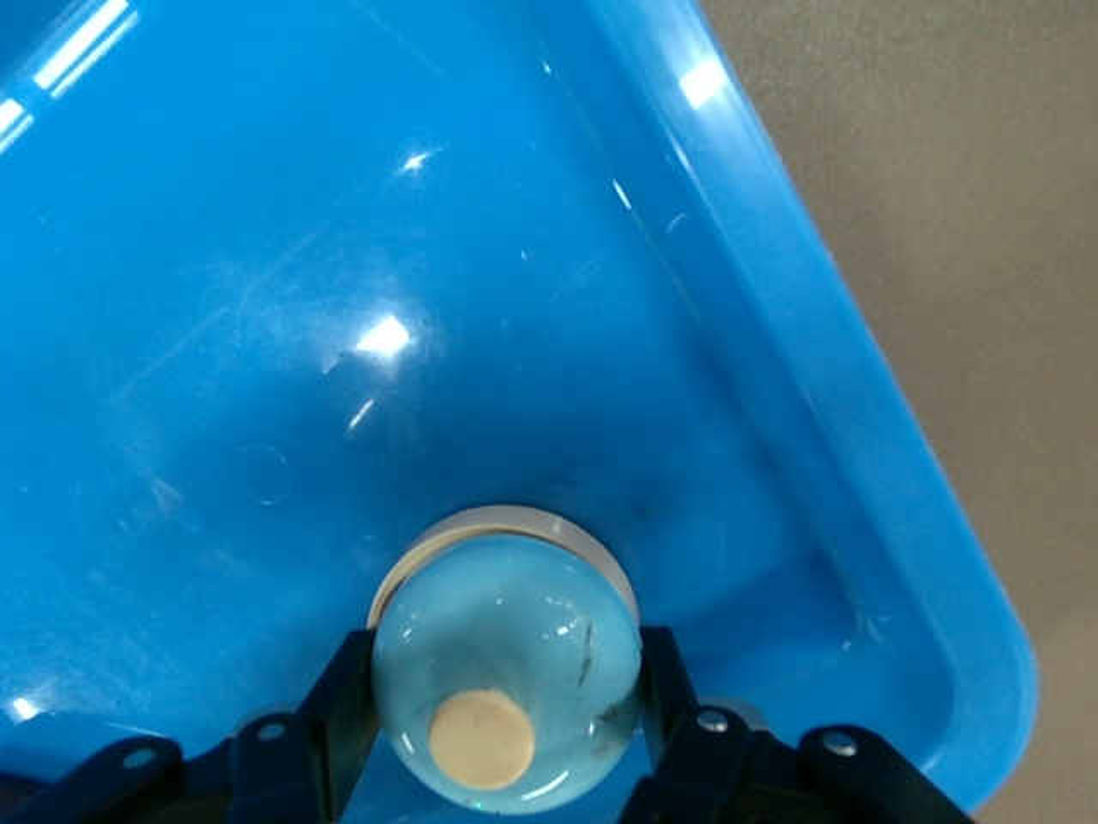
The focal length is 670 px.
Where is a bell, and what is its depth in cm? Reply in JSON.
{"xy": [506, 678], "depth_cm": 12.7}
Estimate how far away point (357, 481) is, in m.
0.168
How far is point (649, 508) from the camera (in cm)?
15.7
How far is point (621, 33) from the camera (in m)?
0.105
